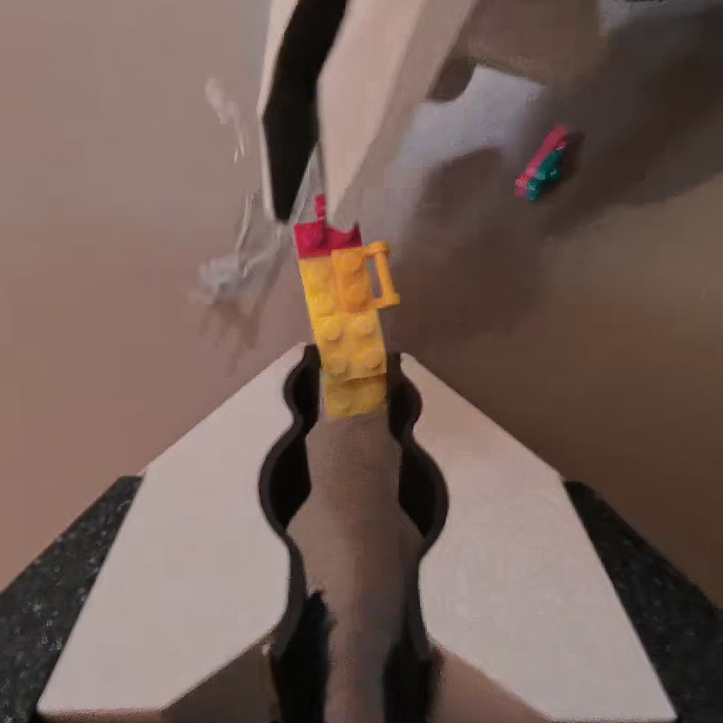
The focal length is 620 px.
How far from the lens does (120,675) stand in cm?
6.3

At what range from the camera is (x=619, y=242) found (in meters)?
0.19

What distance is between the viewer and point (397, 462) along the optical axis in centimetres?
17.6

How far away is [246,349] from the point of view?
0.20 meters

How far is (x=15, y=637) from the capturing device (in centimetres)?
6.7

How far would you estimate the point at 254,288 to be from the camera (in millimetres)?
212
